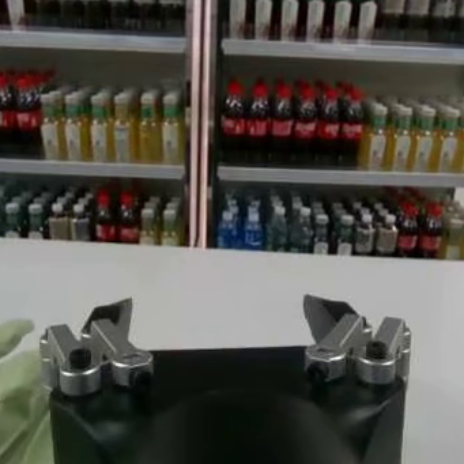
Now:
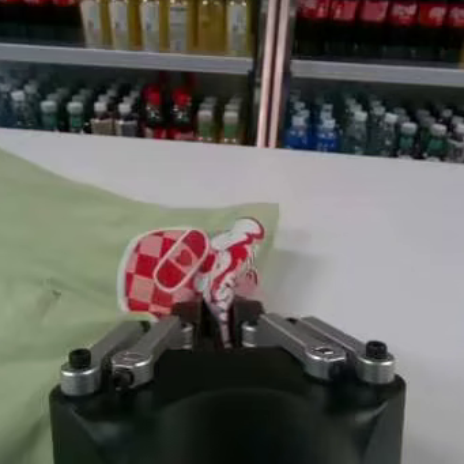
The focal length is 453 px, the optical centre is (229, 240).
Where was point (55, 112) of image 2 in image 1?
[18, 212]
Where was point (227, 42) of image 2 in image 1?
[164, 154]
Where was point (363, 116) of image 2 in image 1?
[282, 210]
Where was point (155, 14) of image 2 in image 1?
[103, 133]
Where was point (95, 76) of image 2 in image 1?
[55, 182]
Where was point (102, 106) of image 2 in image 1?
[59, 207]
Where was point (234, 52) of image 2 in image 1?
[170, 161]
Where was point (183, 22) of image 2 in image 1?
[126, 139]
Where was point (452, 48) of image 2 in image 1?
[348, 155]
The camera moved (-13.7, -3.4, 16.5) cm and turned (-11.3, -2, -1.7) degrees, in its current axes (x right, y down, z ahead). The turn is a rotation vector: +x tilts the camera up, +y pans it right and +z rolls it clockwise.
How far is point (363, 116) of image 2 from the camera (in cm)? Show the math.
Match in image 1: (282, 210)
Lens distortion: small
Without the rotation = (282, 210) rotated by (11.3, 2, 1.7) degrees = (302, 119)
Parallax in x = 302 − 363 = -61 px
Pixels from centre = 302 − 229 = 73 px
Depth = (focal length × move right − pixels from centre × move ahead) / parallax = (453 × (-13.7) − 73 × 16.5) / (-61) = (-6206.1 − 1204.5) / (-61) = -7410.6 / (-61) = 121.5 cm
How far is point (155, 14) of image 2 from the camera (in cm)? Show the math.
Match in image 1: (103, 133)
Lens distortion: small
Without the rotation = (103, 133) rotated by (11.3, 2, 1.7) degrees = (116, 30)
Parallax in x = 116 − 155 = -39 px
Pixels from centre = 116 − 229 = -113 px
Depth = (focal length × move right − pixels from centre × move ahead) / parallax = (453 × (-13.7) − (-113) × 16.5) / (-39) = (-6206.1 − (-1864.5)) / (-39) = -4341.6 / (-39) = 111.3 cm
